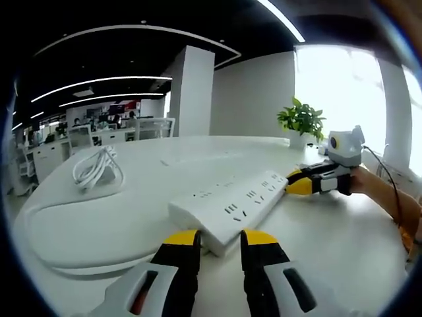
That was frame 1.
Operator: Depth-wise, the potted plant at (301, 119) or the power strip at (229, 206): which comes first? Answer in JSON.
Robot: {"value": "power strip"}
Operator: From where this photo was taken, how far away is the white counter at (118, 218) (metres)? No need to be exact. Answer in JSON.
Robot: {"value_m": 0.14}
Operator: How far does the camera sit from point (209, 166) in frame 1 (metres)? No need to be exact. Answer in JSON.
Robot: {"value_m": 0.37}
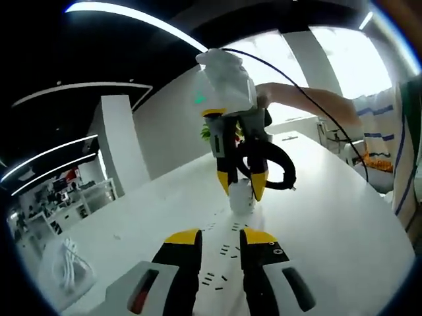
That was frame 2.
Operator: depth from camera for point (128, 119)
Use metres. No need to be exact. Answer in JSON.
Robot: {"value_m": 2.44}
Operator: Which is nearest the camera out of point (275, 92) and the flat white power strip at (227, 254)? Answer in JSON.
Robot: {"value": "flat white power strip at (227, 254)"}
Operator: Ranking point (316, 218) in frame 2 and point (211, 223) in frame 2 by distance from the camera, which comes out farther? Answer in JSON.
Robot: {"value": "point (211, 223) in frame 2"}
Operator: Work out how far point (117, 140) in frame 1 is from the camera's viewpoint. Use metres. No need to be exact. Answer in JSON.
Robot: {"value_m": 1.71}
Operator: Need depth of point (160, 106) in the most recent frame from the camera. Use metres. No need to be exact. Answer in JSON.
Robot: {"value_m": 2.82}
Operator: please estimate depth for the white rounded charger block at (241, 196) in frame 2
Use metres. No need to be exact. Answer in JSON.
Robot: {"value_m": 0.22}
